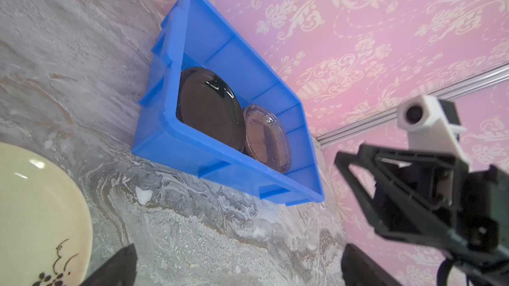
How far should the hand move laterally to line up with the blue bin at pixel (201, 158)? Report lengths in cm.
4.7 centimetres to the left
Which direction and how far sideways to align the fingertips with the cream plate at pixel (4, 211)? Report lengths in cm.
17.6 centimetres to the left
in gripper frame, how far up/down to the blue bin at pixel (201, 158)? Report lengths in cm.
5.4 centimetres down
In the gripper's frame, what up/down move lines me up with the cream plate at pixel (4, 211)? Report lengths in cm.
3.2 centimetres down
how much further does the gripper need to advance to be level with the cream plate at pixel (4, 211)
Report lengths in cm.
Roughly 5.5 centimetres
